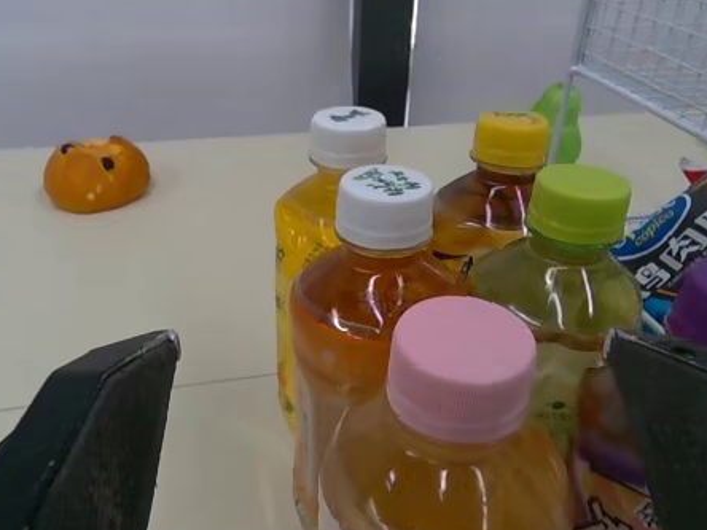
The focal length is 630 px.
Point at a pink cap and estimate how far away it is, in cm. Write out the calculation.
Position in the image: (464, 352)
Opposite edges: (391, 362), (533, 377)
Apparent span = sqrt((533 - 391)^2 + (377 - 362)^2) = 143 px
Actual span ≈ 2.9 cm
Depth = focal length * actual span / apparent span = 630 * 2.9 / 143 = 12.8 cm
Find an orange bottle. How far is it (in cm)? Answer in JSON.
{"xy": [347, 298], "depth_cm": 19.4}
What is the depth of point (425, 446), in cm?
13.2
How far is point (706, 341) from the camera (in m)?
0.148
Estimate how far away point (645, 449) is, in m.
0.090
